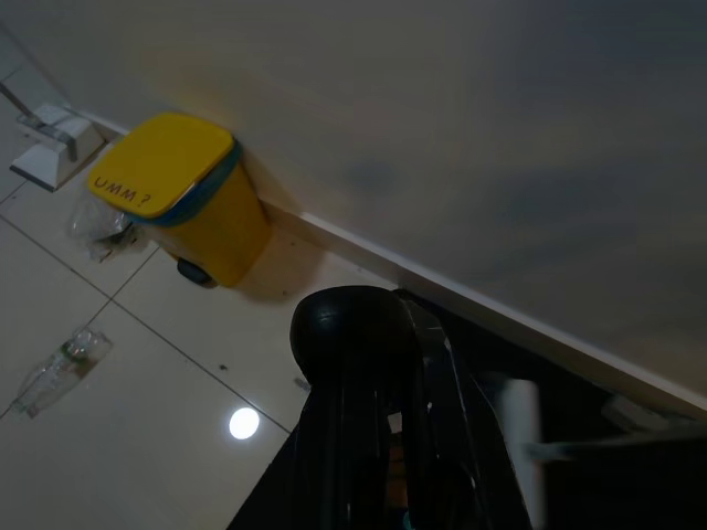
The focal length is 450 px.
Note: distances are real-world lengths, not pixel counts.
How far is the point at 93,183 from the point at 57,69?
42.1 centimetres

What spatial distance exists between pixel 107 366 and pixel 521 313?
0.768 meters

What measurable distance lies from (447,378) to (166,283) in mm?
953

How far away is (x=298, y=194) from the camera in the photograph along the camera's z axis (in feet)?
2.630

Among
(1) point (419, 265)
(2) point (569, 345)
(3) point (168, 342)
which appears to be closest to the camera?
(2) point (569, 345)

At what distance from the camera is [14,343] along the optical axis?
91.5 centimetres

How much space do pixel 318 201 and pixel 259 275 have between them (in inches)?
8.91

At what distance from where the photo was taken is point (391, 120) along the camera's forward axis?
48.0 cm

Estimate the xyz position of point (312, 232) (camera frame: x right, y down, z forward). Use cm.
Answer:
(-8.7, -6.3, 87.0)

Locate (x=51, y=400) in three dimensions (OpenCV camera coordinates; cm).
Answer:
(-58.3, 25.9, 84.7)

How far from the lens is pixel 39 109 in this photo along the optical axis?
115.8cm

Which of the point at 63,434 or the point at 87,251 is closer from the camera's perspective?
the point at 63,434

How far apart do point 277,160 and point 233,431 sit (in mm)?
474

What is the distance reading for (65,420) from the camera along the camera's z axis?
82.9 centimetres

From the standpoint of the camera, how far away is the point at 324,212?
80.1 centimetres

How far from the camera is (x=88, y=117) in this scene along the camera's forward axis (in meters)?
1.112

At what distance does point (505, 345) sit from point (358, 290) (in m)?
0.701

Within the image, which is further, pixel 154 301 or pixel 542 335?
pixel 154 301

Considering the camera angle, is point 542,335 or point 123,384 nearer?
point 542,335

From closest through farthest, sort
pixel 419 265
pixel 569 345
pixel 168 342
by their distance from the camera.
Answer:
pixel 569 345 < pixel 419 265 < pixel 168 342

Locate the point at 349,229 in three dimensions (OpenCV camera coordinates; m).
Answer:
(-0.013, -0.063, 0.792)

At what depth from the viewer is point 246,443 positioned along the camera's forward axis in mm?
771

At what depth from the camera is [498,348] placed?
2.432 feet
